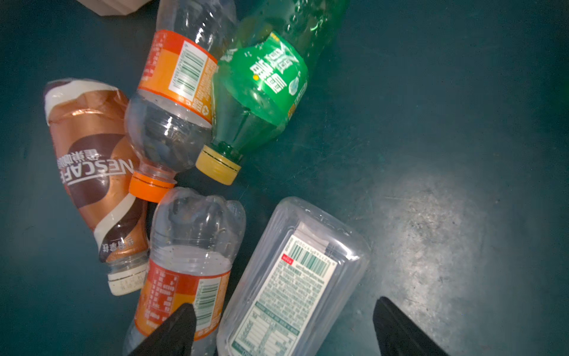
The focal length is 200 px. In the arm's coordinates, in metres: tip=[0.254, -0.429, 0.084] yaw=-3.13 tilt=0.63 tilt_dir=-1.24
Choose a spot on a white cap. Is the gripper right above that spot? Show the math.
White cap: pixel (127, 281)
Where the gripper would land: (285, 295)
Error right in the picture ≈ -0.130 m
Error up in the picture ≈ -0.004 m
Picture right, in the arm's axes = (cos(yaw), sin(yaw)) = (cos(-3.13), sin(-3.13)) = (-1.000, -0.012)
Picture up, in the arm's axes = (-sin(yaw), cos(yaw)) = (0.012, -1.000)
Move = error right × picture right + error up × picture up = -0.130 × (-1.000, -0.012) + (-0.004) × (0.012, -1.000) = (0.130, 0.006) m
New position = tip + move = (0.254, -0.429) + (0.130, 0.006) = (0.384, -0.423) m
Length of the move = √(0.130² + 0.006²) = 0.130 m
Lined up (within 0.02 m)? 0.130 ≥ 0.02, so no
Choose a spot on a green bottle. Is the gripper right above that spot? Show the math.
Green bottle: pixel (267, 63)
Where the gripper would land: (285, 295)
Error right in the picture ≈ -0.009 m
Error up in the picture ≈ 0.126 m
Picture right, in the arm's axes = (cos(yaw), sin(yaw)) = (cos(-3.13), sin(-3.13)) = (-1.000, -0.012)
Picture up, in the arm's axes = (-sin(yaw), cos(yaw)) = (0.012, -1.000)
Move = error right × picture right + error up × picture up = -0.009 × (-1.000, -0.012) + 0.126 × (0.012, -1.000) = (0.011, -0.126) m
New position = tip + move = (0.254, -0.429) + (0.011, -0.126) = (0.265, -0.555) m
Length of the move = √(0.011² + (-0.126)²) = 0.126 m
Lined up (within 0.02 m)? 0.126 ≥ 0.02, so no
